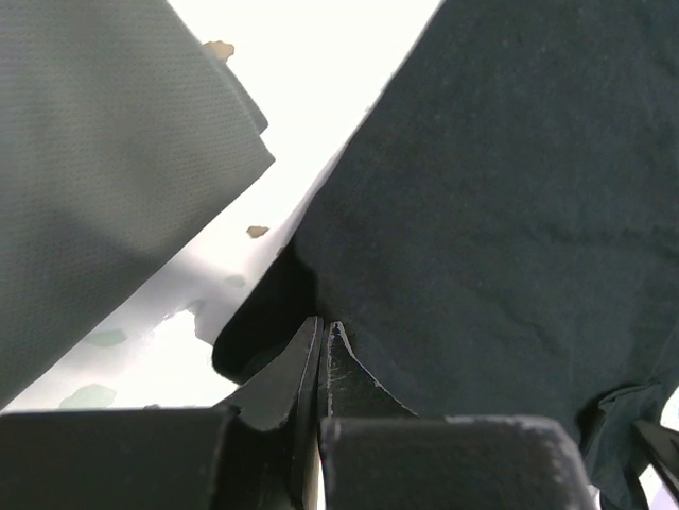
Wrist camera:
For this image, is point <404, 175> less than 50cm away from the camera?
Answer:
yes
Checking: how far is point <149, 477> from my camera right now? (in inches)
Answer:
1.2
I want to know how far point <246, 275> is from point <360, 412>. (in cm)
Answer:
10.3
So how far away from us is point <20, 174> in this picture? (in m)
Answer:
0.093
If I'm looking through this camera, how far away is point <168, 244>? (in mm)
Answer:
121
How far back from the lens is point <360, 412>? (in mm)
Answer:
73
